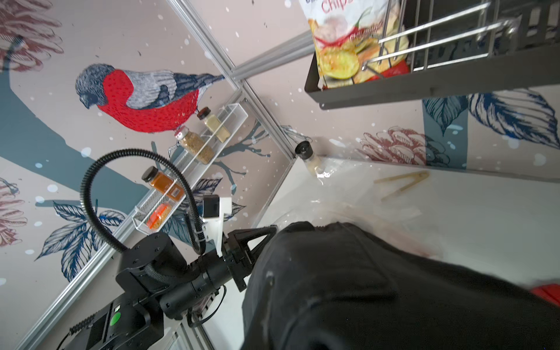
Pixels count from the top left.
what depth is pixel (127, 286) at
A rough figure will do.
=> 10 in
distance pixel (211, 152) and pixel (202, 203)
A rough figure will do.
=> 13 in
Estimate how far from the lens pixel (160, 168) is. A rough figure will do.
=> 25 in
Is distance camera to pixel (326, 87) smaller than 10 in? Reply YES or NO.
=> NO
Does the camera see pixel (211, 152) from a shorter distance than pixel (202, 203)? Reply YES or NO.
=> NO
